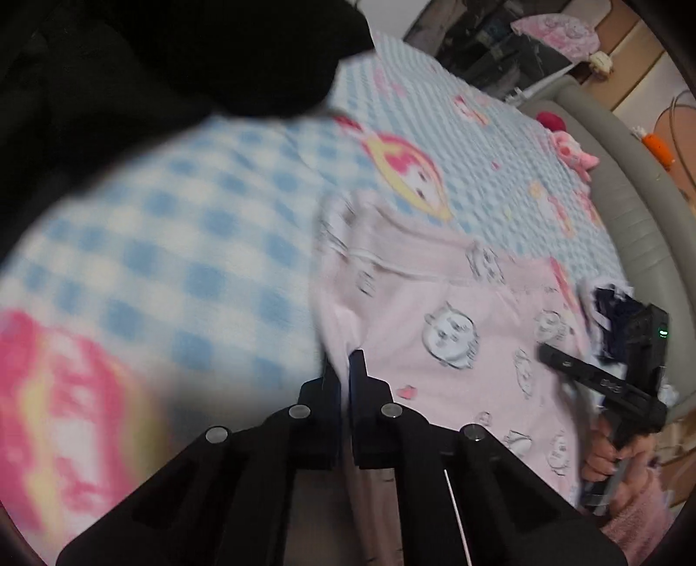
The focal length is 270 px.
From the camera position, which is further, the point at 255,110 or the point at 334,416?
the point at 255,110

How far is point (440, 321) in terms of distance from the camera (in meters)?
0.142

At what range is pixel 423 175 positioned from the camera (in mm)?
225

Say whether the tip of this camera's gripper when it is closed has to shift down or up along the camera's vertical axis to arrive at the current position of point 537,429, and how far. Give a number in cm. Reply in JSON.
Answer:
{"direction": "down", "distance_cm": 7.6}

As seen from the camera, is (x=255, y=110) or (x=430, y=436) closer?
(x=430, y=436)

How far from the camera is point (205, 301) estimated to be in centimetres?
9.1

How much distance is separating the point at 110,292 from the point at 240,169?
0.092 m

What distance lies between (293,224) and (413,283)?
7.2 centimetres

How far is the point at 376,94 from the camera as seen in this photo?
12.08 inches

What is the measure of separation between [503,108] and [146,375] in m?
1.174

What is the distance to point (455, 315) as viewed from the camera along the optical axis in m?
0.149

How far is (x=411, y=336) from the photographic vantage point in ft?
0.429

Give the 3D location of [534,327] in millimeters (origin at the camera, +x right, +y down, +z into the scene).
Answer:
(175, 34, 195)

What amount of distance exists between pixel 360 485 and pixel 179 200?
0.142m

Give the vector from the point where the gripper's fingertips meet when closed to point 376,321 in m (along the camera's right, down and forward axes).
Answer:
(0.017, -0.020, -0.005)

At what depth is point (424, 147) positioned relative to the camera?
0.877ft

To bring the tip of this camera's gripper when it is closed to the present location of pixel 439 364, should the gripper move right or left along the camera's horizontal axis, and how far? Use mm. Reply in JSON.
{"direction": "right", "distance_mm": 52}

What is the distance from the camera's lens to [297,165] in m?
0.155

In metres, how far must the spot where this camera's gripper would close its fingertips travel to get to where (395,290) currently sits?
0.045

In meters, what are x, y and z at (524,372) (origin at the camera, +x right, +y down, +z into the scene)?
(0.141, 0.064, 0.164)

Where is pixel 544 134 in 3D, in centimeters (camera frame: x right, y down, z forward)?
(72.7, -55.3, 62.7)

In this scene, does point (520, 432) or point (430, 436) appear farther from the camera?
point (520, 432)

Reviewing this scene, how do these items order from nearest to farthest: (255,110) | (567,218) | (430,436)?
(430,436) < (255,110) < (567,218)

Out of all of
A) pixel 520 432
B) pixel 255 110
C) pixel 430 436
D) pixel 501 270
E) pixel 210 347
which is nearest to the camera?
pixel 430 436

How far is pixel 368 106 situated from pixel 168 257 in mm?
289

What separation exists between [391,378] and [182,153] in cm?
15.8

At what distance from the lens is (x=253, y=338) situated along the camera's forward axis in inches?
3.71
